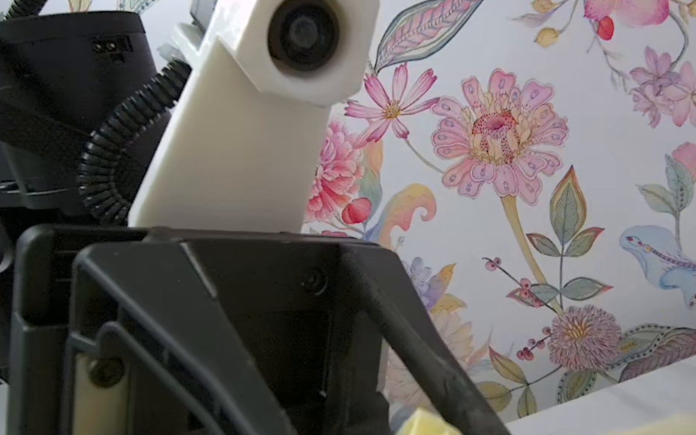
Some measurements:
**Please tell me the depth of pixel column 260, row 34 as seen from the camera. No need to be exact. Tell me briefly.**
From the lens, pixel column 260, row 34 is about 5 in away.

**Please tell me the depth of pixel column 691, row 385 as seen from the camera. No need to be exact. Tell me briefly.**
From the lens, pixel column 691, row 385 is about 18 in away.

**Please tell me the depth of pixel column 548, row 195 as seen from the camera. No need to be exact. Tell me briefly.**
From the lens, pixel column 548, row 195 is about 22 in away.

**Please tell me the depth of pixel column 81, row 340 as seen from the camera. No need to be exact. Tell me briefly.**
From the lens, pixel column 81, row 340 is about 4 in away.

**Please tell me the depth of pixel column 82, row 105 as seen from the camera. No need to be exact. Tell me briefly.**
From the lens, pixel column 82, row 105 is about 7 in away.

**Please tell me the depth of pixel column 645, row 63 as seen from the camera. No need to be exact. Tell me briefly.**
From the lens, pixel column 645, row 63 is about 19 in away.

